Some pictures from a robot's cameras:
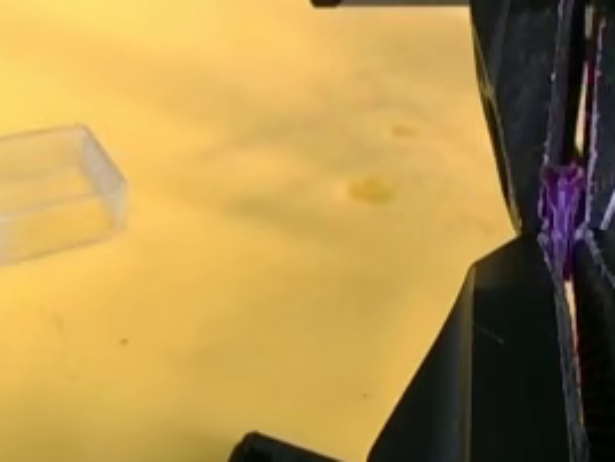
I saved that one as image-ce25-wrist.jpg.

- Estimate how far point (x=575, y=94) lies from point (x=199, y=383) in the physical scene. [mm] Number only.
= 184
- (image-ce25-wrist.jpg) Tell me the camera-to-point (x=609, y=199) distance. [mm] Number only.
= 99
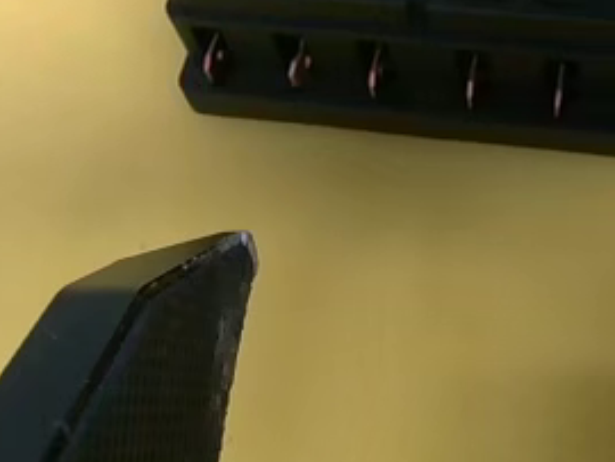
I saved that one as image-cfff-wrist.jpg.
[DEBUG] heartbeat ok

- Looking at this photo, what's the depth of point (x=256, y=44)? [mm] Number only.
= 158
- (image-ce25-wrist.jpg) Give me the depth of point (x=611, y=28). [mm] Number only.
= 113
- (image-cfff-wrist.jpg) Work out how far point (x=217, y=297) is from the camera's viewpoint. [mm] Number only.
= 94
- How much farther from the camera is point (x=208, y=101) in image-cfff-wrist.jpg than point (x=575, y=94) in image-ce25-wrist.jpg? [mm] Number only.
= 57
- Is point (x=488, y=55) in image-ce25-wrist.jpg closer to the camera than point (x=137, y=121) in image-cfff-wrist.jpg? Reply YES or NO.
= YES
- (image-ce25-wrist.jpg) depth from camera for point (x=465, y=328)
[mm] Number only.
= 74
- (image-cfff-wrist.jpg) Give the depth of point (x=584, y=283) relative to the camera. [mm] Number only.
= 143
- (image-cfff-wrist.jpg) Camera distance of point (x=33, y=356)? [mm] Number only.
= 74
